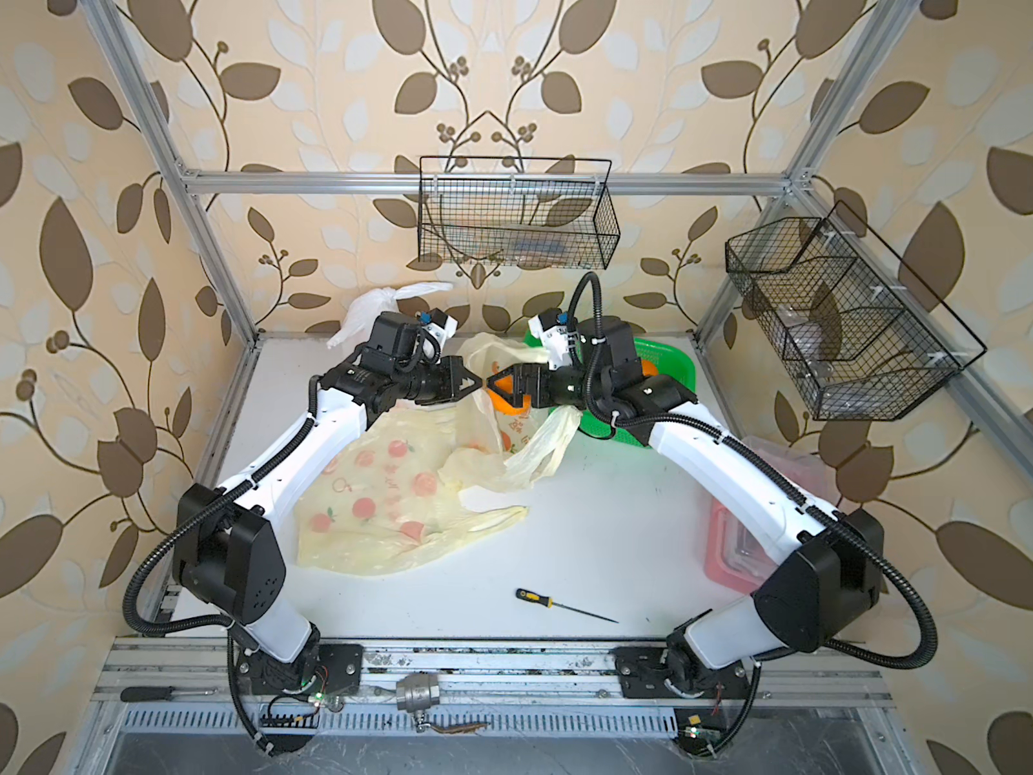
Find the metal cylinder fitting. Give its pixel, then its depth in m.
(418, 692), 0.700 m
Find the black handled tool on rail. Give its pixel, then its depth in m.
(164, 692), 0.725 m
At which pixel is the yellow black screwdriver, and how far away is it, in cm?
(522, 593), 82.0 cm
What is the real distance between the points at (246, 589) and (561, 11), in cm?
89.9
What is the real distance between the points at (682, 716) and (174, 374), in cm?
107.0
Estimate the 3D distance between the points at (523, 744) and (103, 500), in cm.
74.4
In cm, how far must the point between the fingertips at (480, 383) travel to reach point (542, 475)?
18.0
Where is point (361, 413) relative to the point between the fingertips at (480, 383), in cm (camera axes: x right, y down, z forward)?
-15.8, 3.7, -21.7
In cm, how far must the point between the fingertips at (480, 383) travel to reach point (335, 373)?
27.4
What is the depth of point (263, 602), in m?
0.479
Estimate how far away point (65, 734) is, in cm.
69.0
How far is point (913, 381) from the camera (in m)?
0.762
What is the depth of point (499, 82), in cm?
81.0
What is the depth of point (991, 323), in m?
0.601
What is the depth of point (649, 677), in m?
0.743
